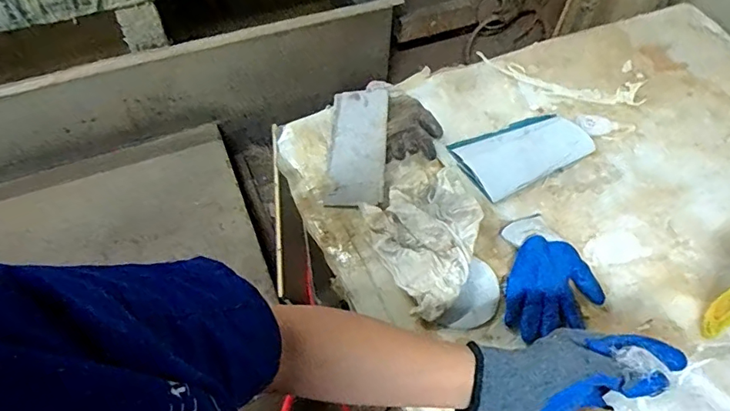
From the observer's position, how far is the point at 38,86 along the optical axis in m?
1.412

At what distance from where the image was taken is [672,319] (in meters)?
0.710

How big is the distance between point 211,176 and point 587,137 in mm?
1190

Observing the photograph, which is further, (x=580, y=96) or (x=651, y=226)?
(x=580, y=96)

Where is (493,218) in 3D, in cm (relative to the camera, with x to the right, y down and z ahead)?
(20.2, 2.0, 79.8)

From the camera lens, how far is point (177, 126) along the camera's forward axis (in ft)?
5.667

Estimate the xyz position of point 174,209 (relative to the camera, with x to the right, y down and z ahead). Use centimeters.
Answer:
(-60.3, 1.3, 160.4)

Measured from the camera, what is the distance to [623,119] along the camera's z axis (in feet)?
3.089

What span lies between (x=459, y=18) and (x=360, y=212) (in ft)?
5.346

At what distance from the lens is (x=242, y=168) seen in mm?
1919

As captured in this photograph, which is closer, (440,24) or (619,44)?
(619,44)

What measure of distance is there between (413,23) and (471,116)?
132.6 cm

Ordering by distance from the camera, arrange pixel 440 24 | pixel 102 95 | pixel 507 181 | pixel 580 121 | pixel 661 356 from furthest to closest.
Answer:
pixel 440 24
pixel 102 95
pixel 580 121
pixel 507 181
pixel 661 356

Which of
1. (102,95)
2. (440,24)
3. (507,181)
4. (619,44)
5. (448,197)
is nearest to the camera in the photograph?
(448,197)

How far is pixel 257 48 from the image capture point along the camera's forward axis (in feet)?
5.412

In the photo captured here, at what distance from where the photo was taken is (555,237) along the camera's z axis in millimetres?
737

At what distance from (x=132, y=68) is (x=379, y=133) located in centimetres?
100.0

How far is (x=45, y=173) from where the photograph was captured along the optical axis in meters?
1.577

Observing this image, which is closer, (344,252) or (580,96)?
(344,252)

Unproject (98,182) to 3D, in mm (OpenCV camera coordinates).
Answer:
(-847, -72, 1614)

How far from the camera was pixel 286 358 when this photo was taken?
0.419m

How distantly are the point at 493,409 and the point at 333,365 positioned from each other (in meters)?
0.145

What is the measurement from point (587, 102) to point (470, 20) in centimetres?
133.9
